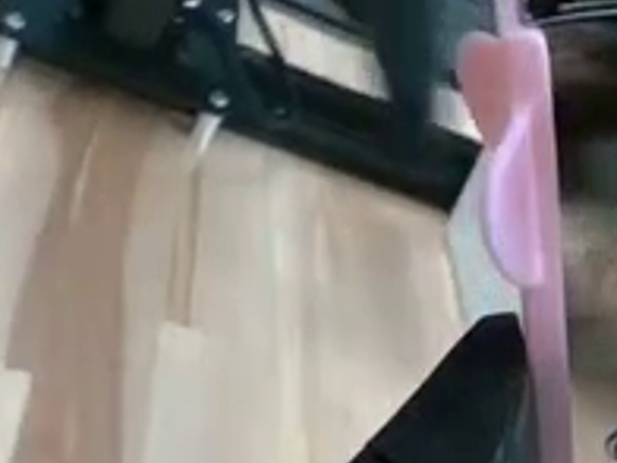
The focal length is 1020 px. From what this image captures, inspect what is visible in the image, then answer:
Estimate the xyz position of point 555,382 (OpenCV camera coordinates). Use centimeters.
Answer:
(2.5, 1.5, 10.1)

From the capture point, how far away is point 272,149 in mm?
607

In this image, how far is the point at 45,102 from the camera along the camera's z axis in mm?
548

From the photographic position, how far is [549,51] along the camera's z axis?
0.085 metres

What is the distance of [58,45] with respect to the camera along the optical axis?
56.6 centimetres

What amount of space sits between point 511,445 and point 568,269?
2.4 cm

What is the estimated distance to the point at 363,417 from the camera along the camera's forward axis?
46.5cm

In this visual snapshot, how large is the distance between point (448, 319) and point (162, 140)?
0.585 feet

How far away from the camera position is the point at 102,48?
1.891ft

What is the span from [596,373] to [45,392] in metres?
0.332

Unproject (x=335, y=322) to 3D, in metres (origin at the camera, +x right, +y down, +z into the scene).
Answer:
(0.016, 0.044, 0.508)

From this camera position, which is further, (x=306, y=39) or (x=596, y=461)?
(x=306, y=39)

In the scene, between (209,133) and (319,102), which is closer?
(209,133)

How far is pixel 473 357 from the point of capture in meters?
0.094

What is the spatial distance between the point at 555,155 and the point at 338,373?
0.398 m

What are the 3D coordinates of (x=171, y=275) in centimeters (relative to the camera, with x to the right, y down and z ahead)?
(-5.8, 1.9, 48.6)

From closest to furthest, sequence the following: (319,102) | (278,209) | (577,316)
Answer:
1. (577,316)
2. (278,209)
3. (319,102)

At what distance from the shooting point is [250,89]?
1.986 ft

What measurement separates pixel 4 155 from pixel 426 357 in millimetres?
217

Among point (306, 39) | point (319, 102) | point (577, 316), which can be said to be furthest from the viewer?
point (306, 39)

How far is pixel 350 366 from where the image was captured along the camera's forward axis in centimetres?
48.9

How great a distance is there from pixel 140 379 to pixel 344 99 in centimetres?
28.2

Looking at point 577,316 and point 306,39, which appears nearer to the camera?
point 577,316
